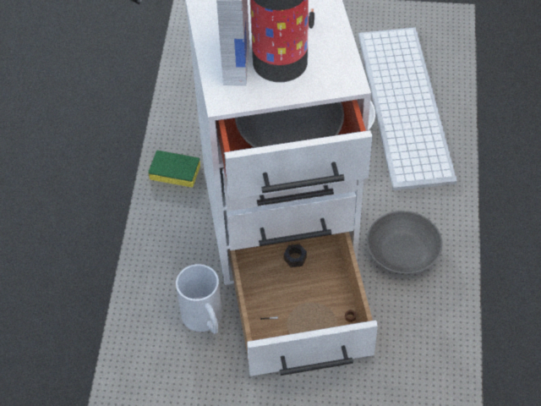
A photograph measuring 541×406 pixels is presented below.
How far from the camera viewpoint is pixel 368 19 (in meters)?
2.482

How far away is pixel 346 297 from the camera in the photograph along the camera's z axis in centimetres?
203.9

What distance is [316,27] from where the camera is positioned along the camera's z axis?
70.38 inches

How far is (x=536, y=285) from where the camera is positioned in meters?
2.996

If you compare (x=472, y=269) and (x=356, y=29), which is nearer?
(x=472, y=269)

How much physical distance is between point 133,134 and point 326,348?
1.583 metres

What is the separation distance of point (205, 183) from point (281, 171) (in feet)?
1.778

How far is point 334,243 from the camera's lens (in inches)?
83.09

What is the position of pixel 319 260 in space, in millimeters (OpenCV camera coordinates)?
(93, 109, 2088)

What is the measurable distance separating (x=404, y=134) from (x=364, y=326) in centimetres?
53.4

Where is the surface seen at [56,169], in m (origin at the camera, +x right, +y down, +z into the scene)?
(-0.639, -0.100, 3.264)

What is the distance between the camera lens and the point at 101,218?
3.155 m

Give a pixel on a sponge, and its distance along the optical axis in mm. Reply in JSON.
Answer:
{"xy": [174, 168], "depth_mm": 2208}

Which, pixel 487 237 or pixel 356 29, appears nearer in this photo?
pixel 356 29

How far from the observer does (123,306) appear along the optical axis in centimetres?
205.1

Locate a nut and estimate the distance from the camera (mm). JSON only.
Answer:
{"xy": [295, 260], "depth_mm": 2064}

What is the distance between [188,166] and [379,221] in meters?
0.405

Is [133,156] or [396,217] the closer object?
[396,217]

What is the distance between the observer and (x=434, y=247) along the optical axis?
6.874 ft
